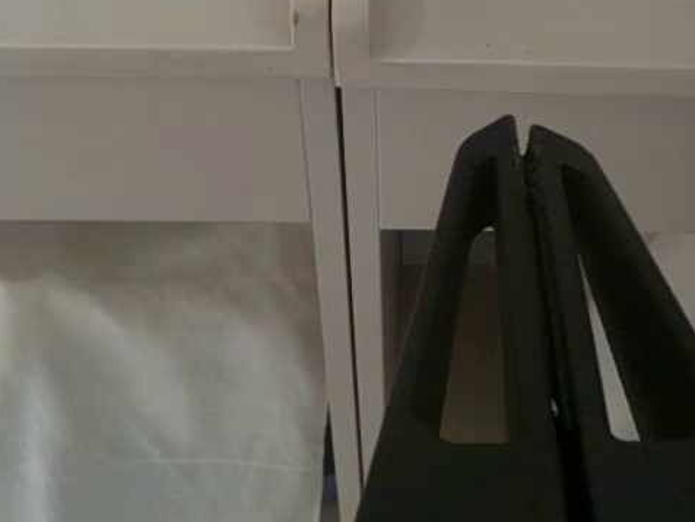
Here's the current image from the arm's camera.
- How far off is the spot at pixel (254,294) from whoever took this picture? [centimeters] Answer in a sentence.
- From the lens, the spot at pixel (254,294) is about 70.8 cm away.
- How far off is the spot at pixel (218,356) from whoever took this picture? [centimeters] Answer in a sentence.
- From the lens, the spot at pixel (218,356) is about 70.8 cm away.
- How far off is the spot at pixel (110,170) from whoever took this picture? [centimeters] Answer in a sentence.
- From the lens, the spot at pixel (110,170) is about 44.2 cm away.
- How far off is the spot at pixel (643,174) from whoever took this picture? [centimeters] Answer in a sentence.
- From the lens, the spot at pixel (643,174) is about 41.9 cm away.
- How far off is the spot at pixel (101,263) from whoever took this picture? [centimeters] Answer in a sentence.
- From the lens, the spot at pixel (101,263) is about 69.4 cm away.
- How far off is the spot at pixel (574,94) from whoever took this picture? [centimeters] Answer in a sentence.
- From the lens, the spot at pixel (574,94) is about 38.7 cm away.
